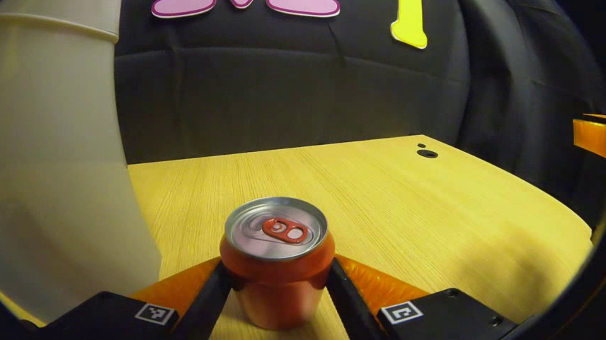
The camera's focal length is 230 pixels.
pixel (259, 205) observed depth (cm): 12.3
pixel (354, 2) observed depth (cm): 33.8
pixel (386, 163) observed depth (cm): 44.9
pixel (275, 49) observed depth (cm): 35.9
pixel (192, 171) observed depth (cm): 38.9
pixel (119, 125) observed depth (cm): 33.0
